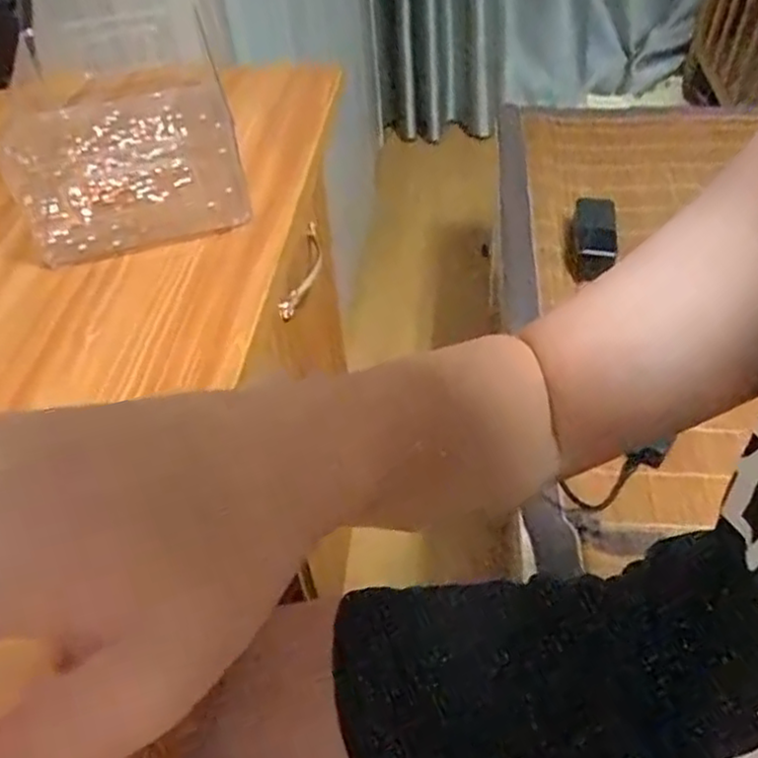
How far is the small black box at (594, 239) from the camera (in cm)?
101.3
